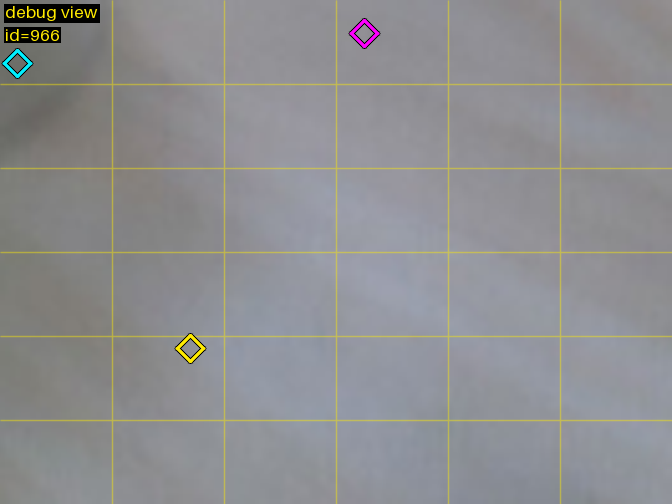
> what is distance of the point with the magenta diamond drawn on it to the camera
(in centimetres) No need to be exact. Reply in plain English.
Depth: 19 cm.
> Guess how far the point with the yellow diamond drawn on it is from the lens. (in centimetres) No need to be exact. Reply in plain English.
Around 17 cm.
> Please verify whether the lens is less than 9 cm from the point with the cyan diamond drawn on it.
No.
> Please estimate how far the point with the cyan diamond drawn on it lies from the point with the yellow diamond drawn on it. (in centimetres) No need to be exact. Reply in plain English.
~5 cm
